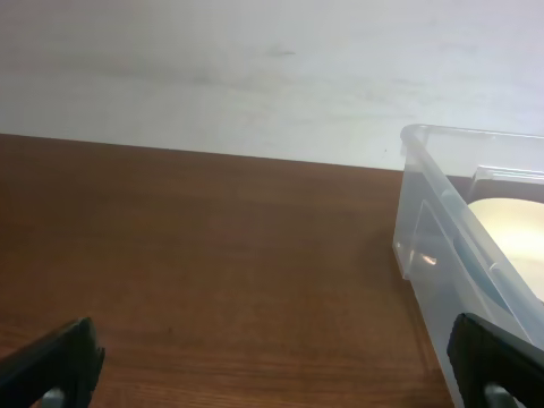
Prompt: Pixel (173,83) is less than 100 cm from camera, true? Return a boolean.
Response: True

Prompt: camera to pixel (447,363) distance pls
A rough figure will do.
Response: Depth: 28 cm.

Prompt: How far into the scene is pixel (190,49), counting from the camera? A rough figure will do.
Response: About 56 cm from the camera.

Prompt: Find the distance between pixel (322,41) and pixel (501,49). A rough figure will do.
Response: 26 cm

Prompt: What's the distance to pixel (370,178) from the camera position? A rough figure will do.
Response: Depth: 59 cm.

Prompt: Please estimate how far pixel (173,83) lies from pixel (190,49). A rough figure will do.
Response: About 6 cm, straight-line.

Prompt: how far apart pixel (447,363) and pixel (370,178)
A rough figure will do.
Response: It comes to 35 cm.

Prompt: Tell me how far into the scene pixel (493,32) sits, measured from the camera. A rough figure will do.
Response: Estimated at 52 cm.

